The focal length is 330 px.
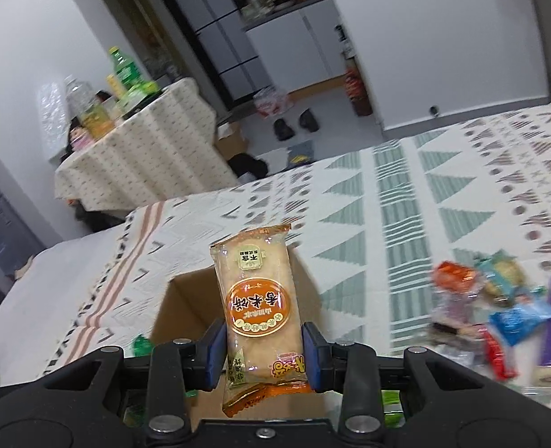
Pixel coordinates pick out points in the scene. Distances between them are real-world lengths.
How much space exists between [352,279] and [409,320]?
0.099m

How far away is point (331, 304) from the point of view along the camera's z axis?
1.233ft

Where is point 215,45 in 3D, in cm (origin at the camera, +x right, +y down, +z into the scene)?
(-58.0, -178.6, 294.5)

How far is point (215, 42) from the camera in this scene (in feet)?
9.591

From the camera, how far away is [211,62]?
3.080 meters

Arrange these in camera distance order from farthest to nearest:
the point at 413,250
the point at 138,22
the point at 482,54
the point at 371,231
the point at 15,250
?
the point at 138,22 > the point at 15,250 > the point at 482,54 > the point at 371,231 > the point at 413,250

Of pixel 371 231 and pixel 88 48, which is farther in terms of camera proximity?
pixel 88 48

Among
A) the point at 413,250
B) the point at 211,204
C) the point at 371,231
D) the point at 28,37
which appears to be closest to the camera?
the point at 413,250

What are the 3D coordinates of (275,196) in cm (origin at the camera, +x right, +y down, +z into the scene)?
(0.1, -5.4, 65.3)

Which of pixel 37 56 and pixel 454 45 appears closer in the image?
pixel 454 45

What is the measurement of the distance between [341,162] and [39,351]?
2.583ft

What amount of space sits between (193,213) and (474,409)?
73.3 cm

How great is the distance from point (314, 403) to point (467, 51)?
5.052 ft

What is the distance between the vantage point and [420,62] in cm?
126.0

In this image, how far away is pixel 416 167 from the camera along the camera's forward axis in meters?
0.511

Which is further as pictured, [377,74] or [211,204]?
[377,74]

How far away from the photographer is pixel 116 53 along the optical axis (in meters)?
0.951

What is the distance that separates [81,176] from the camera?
88.4cm

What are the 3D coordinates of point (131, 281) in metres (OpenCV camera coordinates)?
(-0.306, 0.119, 0.658)

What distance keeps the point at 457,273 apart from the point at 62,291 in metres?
0.910

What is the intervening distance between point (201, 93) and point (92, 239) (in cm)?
264.3

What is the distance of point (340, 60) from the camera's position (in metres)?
2.391

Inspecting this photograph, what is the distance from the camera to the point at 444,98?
1338 mm
